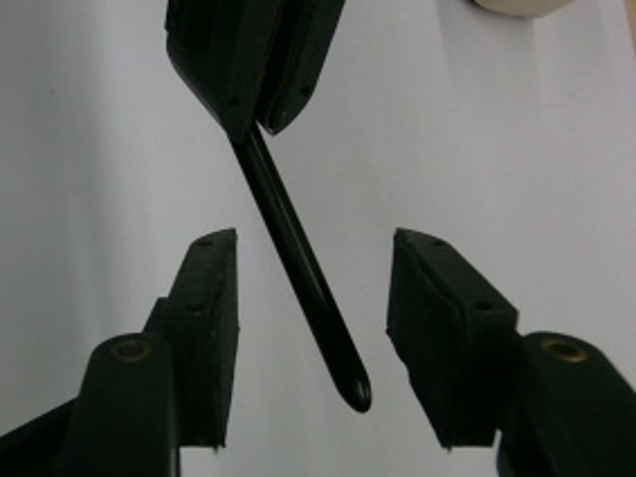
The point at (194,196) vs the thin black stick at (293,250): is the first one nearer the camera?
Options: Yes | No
No
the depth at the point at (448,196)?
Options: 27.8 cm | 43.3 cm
27.8 cm
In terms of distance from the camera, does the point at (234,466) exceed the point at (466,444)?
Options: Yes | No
Yes
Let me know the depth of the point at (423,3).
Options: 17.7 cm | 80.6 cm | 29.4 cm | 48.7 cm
29.4 cm
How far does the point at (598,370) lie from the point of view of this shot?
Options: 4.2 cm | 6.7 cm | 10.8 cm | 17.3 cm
6.7 cm
